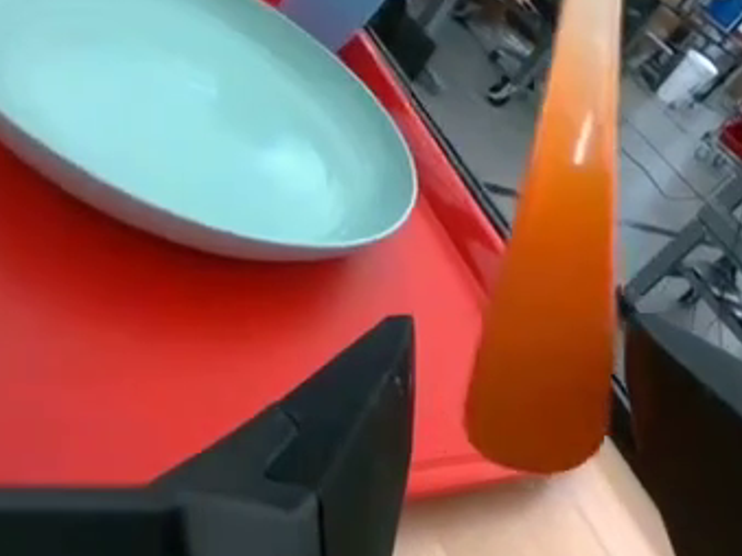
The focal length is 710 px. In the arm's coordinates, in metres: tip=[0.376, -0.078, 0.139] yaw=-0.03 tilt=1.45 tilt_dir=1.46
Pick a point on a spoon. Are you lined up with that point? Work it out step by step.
Spoon: at (541, 377)
Spot straight below the gripper: (518, 341)
Offset right in the image ≈ 0.000 m
Offset up in the image ≈ -0.012 m
Image right, in the arm's axes = (cos(yaw), sin(yaw)) = (cos(-0.03), sin(-0.03)) = (1.000, -0.030)
Image up, in the arm's axes = (-sin(yaw), cos(yaw)) = (0.030, 1.000)
Move = offset right · image right + offset up · image up = 0.000 · (1.000, -0.030) + (-0.012) · (0.030, 1.000) = (0.000, -0.012) m
New position = tip + move = (0.376, -0.078) + (0.000, -0.012) = (0.376, -0.090) m
Length of the move = √(0.000² + (-0.012)²) = 0.012 m
Lined up (within 0.02 m)? 0.012 < 0.02, so yes
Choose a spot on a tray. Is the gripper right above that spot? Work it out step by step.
Tray: at (1, 344)
Spot straight below the gripper: (518, 341)
Offset right in the image ≈ -0.087 m
Offset up in the image ≈ 0.084 m
Image right, in the arm's axes = (cos(yaw), sin(yaw)) = (cos(-0.03), sin(-0.03)) = (1.000, -0.030)
Image up, in the arm's axes = (-sin(yaw), cos(yaw)) = (0.030, 1.000)
Move = offset right · image right + offset up · image up = -0.087 · (1.000, -0.030) + 0.084 · (0.030, 1.000) = (-0.084, 0.087) m
New position = tip + move = (0.376, -0.078) + (-0.084, 0.087) = (0.292, 0.009) m
Length of the move = √((-0.084)² + 0.087²) = 0.121 m
Lined up (within 0.02 m)? 0.121 ≥ 0.02, so no
